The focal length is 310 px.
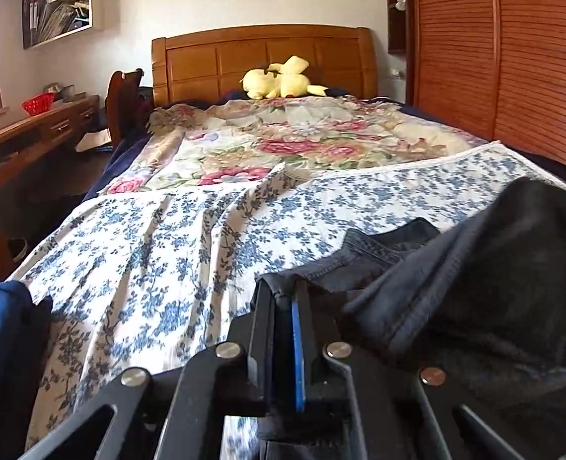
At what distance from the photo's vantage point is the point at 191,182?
0.79 metres

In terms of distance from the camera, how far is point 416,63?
4.858 feet

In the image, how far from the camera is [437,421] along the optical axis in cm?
5.1

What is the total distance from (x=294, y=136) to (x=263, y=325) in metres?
1.14

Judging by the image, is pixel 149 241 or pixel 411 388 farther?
pixel 149 241

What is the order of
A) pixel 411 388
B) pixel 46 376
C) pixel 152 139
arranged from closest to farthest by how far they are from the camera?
pixel 411 388
pixel 46 376
pixel 152 139

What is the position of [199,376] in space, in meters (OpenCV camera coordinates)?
(-0.021, 0.037, 0.068)

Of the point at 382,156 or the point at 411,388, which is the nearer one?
the point at 411,388

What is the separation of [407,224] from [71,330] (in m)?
0.58

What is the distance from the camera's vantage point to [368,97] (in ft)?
6.06

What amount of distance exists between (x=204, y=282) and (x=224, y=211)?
0.22 metres

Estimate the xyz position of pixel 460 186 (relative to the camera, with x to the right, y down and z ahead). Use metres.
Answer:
(0.459, -0.107, 0.688)

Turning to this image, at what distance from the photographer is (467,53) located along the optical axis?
3.433 feet

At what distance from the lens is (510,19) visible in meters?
0.72

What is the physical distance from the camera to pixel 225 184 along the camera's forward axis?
75.1 centimetres

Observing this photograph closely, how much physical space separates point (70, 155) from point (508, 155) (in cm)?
190.9

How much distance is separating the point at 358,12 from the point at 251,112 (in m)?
1.10

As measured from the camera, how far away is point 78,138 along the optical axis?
136.2 centimetres

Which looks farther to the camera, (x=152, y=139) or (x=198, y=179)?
(x=152, y=139)

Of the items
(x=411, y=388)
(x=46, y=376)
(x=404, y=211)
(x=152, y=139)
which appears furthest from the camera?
(x=152, y=139)

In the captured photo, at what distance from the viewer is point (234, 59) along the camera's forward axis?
1619 millimetres

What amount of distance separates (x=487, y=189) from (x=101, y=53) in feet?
7.05

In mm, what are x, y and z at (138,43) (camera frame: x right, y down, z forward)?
(-920, -1162, 1504)
